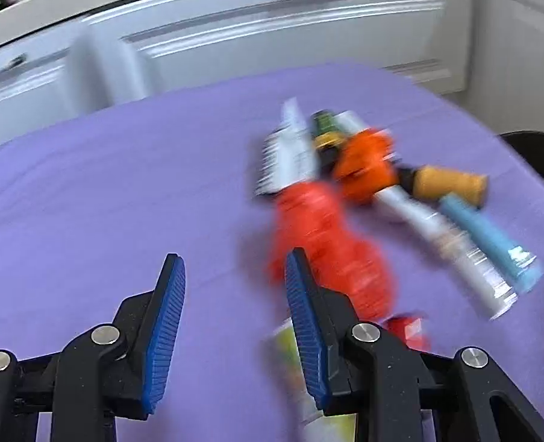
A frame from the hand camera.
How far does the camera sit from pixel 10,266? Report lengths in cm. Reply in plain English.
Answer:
Measured from the camera, pixel 10,266 is 24.5cm away.
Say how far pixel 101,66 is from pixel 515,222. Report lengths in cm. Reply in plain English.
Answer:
Pixel 101,66 and pixel 515,222 are 61.6cm apart.
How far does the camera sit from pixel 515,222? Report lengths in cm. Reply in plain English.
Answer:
The camera sees pixel 515,222 at a depth of 22.5cm.
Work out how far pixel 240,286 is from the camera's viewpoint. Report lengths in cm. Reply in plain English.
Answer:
Pixel 240,286 lies at roughly 22.3cm from the camera.
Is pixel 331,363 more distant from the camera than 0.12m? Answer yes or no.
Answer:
No.
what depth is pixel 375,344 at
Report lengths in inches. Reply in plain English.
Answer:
Along the camera's viewing axis, pixel 375,344 is 3.1in out.
